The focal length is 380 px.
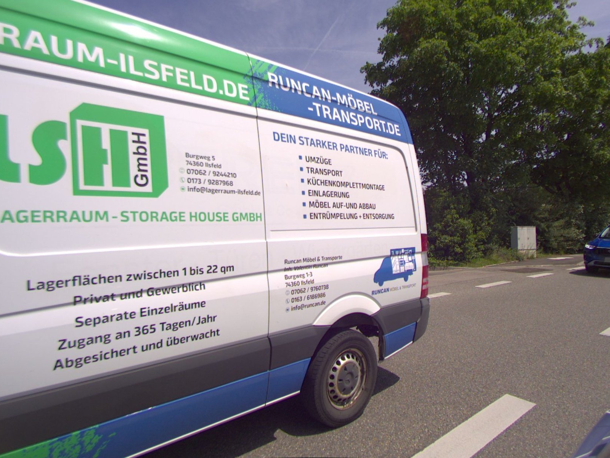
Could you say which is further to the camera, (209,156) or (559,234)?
(559,234)

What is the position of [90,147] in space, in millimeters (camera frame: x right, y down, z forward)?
(-1024, -376, 1829)

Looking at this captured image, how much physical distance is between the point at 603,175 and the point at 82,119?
77.0 feet

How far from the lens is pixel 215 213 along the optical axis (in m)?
2.16

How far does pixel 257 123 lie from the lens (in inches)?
96.3

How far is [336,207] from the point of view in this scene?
2818 millimetres

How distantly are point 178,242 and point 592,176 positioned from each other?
2331 cm

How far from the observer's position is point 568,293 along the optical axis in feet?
27.1

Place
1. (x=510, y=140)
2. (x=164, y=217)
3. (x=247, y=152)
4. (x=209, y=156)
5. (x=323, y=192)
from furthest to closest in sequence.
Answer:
1. (x=510, y=140)
2. (x=323, y=192)
3. (x=247, y=152)
4. (x=209, y=156)
5. (x=164, y=217)

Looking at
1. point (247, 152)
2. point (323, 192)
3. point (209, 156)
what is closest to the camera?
point (209, 156)

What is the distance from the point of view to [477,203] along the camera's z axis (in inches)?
620

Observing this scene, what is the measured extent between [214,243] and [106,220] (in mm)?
560

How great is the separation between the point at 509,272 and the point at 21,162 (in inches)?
518

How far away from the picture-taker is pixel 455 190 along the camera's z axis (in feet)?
54.3

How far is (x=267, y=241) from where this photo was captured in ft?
7.95

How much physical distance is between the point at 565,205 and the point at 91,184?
2126cm

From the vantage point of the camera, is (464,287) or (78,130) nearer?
(78,130)

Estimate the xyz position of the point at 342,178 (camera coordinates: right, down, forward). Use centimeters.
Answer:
(29, -38, 290)

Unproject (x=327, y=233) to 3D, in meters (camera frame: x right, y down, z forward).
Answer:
(0.17, 0.03, 2.78)

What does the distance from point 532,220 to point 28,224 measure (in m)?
19.9

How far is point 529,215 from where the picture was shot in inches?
692

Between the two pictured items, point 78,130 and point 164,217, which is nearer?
point 78,130

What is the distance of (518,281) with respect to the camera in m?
10.0
